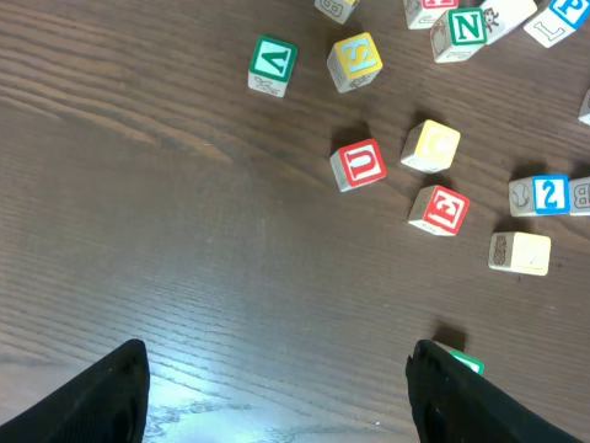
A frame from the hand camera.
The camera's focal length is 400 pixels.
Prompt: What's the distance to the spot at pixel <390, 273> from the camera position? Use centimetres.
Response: 32.8

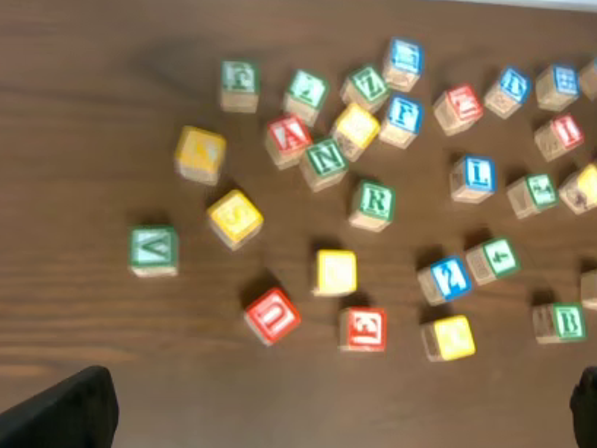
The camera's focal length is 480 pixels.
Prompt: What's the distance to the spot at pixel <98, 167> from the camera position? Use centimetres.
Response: 39.5

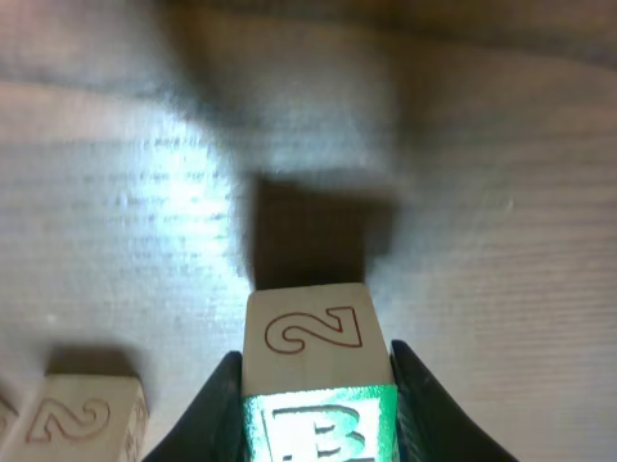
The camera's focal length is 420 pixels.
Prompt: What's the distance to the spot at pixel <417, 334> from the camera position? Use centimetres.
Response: 12.5

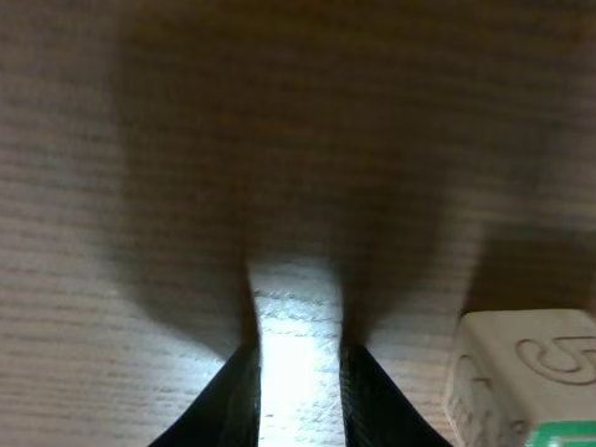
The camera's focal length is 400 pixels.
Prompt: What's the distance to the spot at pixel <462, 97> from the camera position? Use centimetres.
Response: 7.3

